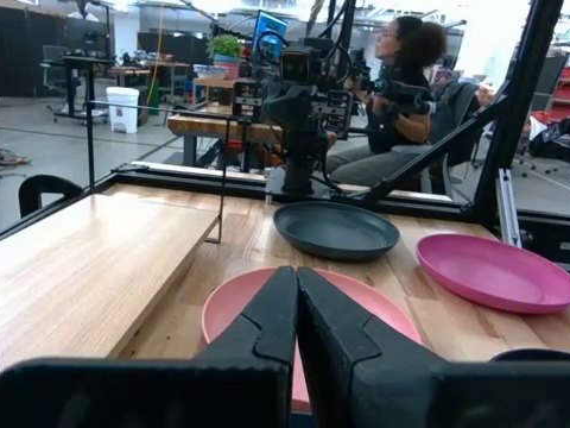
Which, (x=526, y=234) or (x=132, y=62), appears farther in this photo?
(x=132, y=62)

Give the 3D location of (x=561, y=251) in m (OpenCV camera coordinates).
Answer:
(0.538, 0.073, 0.775)

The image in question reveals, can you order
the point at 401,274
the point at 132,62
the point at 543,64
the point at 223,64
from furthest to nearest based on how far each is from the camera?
the point at 132,62, the point at 223,64, the point at 543,64, the point at 401,274

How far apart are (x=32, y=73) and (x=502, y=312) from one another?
642.1 cm

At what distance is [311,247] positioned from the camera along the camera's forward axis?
1.786ft

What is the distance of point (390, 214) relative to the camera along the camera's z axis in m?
0.770

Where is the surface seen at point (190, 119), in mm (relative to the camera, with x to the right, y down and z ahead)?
(-452, -450, 1815)

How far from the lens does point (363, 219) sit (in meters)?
0.674

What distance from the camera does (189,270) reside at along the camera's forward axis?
480mm

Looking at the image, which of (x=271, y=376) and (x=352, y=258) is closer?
(x=271, y=376)

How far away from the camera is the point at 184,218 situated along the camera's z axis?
1.693 ft

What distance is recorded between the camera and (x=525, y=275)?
1.844ft

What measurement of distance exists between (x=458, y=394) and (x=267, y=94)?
572mm

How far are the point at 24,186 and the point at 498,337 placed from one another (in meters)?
0.705

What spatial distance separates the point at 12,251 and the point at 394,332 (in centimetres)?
44.4

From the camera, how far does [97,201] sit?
0.538 meters

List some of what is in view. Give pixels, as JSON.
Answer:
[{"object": "pink plate", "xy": [239, 302]}]

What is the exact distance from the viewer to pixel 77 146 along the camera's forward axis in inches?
175.99
